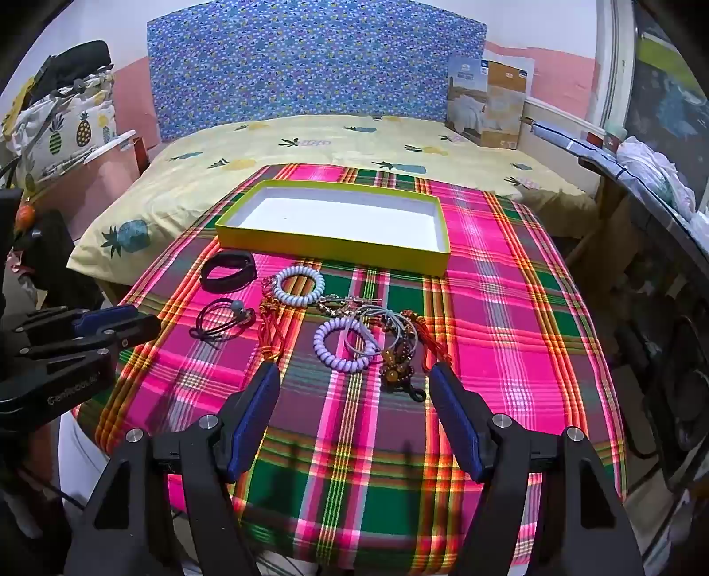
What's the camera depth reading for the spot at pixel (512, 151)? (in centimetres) 120.1 centimetres
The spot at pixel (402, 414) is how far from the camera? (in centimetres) 18.8 centimetres
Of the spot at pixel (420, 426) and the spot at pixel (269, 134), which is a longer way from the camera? The spot at pixel (269, 134)
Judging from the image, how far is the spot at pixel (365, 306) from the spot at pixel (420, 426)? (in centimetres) 12.0 centimetres
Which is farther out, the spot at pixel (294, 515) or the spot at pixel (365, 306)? The spot at pixel (365, 306)
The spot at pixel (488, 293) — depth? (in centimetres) 28.6 centimetres
